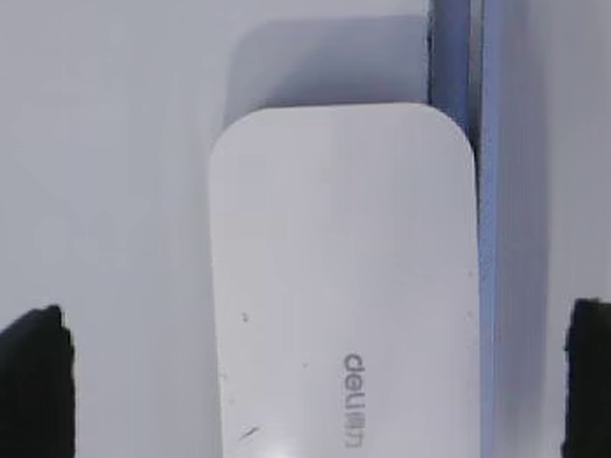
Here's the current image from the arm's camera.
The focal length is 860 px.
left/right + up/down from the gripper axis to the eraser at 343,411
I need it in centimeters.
right by 0.6 cm and down by 5.7 cm
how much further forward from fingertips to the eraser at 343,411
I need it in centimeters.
5.7 cm
